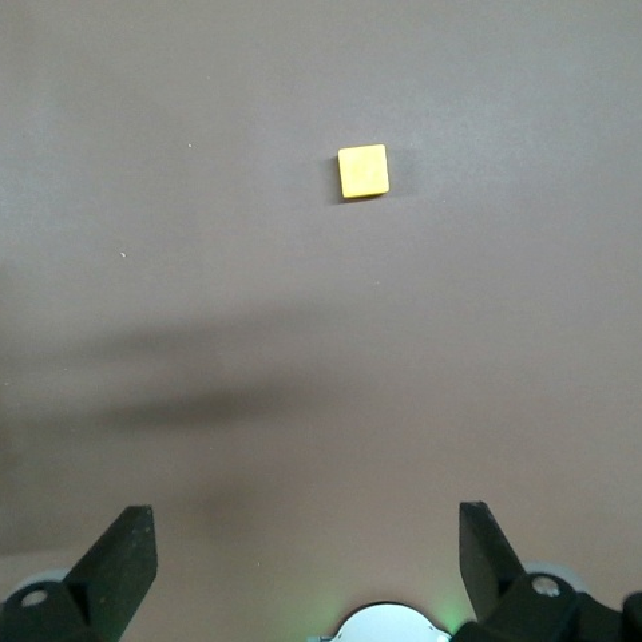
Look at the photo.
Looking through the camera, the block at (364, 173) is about 55 centimeters away.
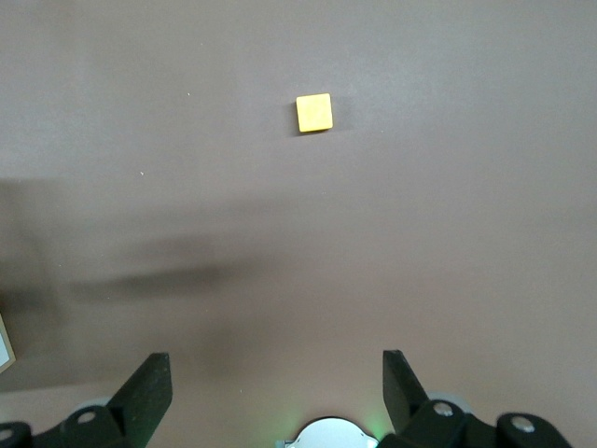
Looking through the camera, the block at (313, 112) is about 53 centimeters away.
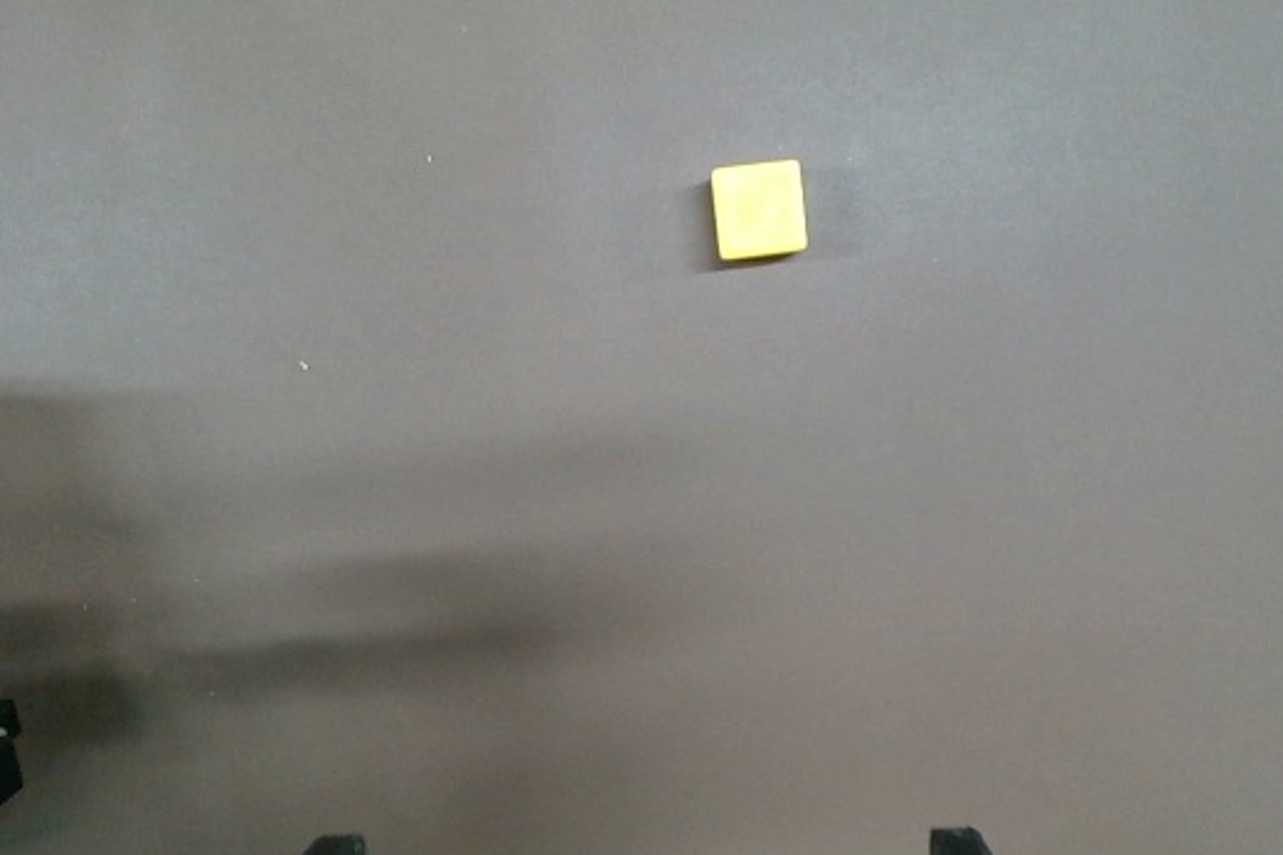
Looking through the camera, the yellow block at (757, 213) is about 53 centimeters away.
